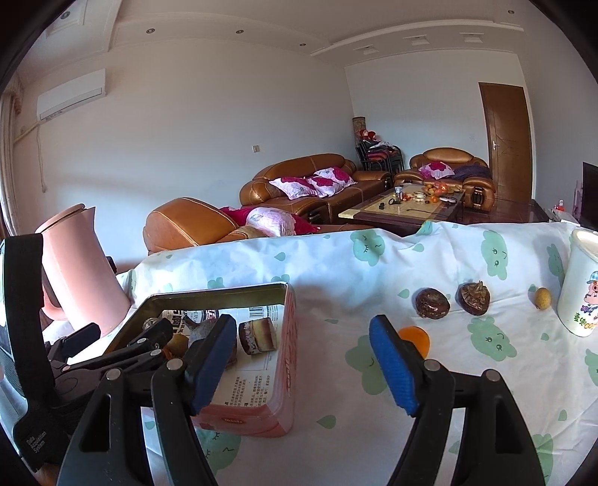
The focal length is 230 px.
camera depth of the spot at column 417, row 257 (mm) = 235
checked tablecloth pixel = not in frame
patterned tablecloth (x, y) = column 374, row 262
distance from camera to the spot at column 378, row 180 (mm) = 3114
